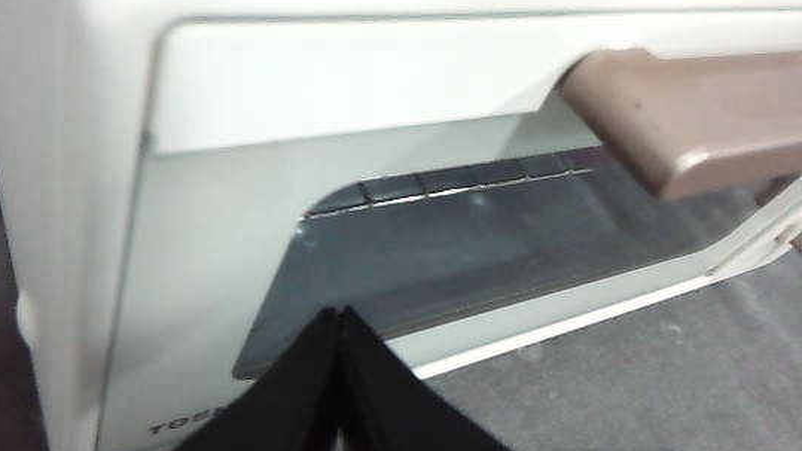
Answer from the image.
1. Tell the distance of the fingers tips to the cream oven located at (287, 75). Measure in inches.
2.2 in
